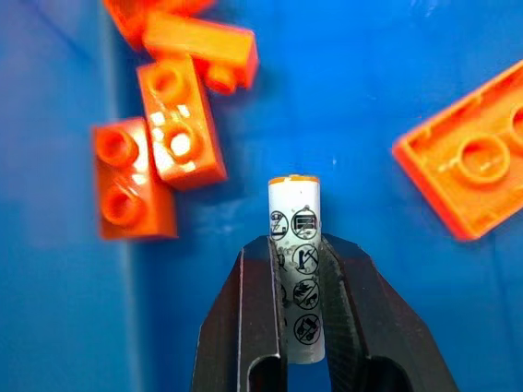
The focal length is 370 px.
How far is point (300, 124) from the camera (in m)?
0.119
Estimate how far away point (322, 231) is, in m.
0.115
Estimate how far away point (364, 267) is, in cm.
7.7
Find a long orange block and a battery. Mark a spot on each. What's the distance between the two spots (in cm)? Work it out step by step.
Long orange block: pixel (470, 159), depth ≈ 10.6 cm
Battery: pixel (294, 194), depth ≈ 9.9 cm
Offset in the image plane ≈ 5.4 cm
Depth offset = 10.6 - 9.9 = 0.7 cm
Straight-line distance = sqrt(offset in the image plane^2 + depth offset^2) = sqrt(5.4^2 + 0.7^2) = 5.4 cm
